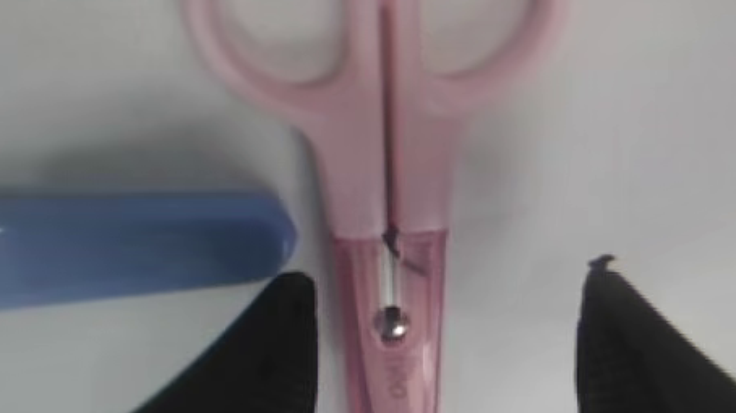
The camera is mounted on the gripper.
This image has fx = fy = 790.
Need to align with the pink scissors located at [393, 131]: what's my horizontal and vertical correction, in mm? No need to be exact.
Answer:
9 to the left, then 27 up
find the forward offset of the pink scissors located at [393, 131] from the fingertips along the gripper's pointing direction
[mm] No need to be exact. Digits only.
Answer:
13
